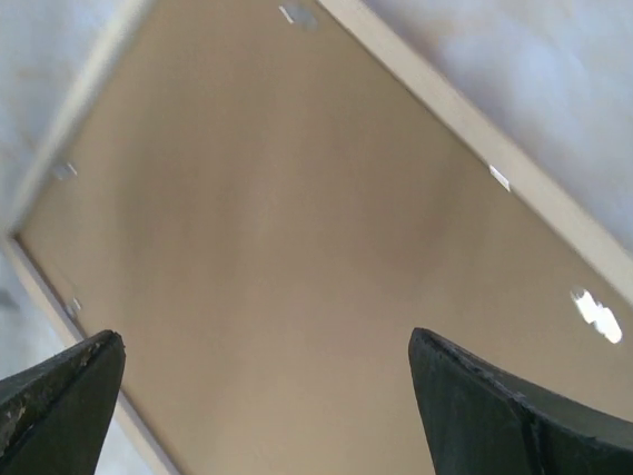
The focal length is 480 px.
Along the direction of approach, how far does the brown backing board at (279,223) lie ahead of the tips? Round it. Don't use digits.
Fifteen centimetres
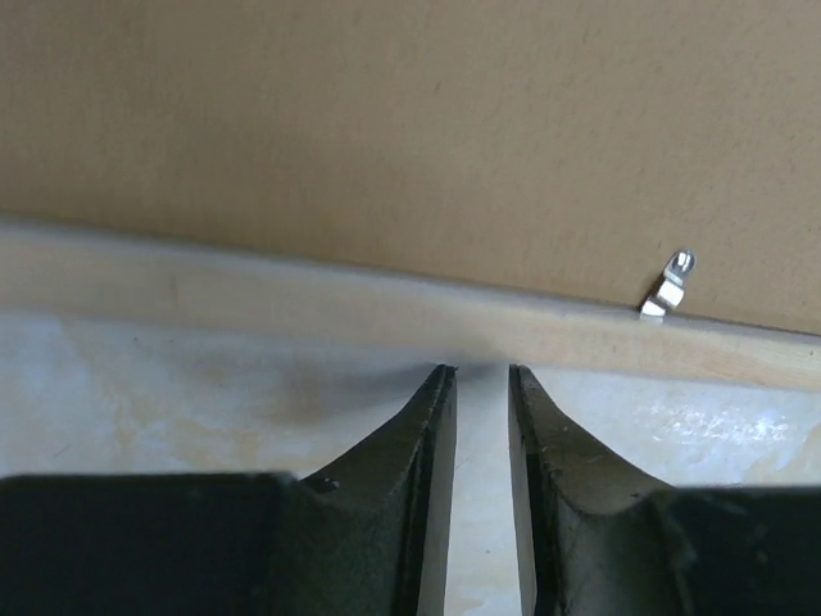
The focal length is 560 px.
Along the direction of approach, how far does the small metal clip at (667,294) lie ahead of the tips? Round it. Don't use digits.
Two centimetres
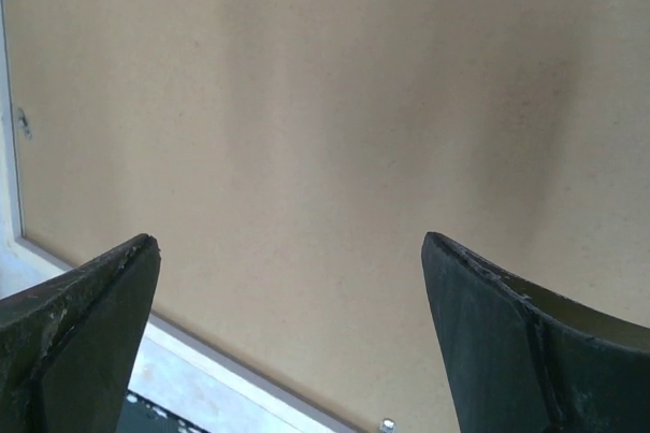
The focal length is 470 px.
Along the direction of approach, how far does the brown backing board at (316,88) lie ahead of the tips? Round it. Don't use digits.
Ten centimetres
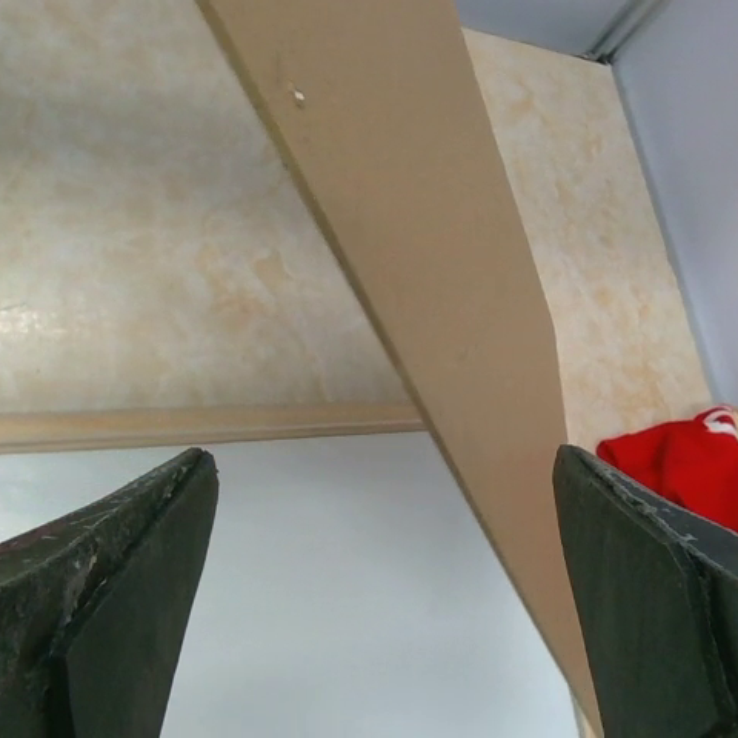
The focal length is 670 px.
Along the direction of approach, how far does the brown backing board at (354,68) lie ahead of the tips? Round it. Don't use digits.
Seven centimetres
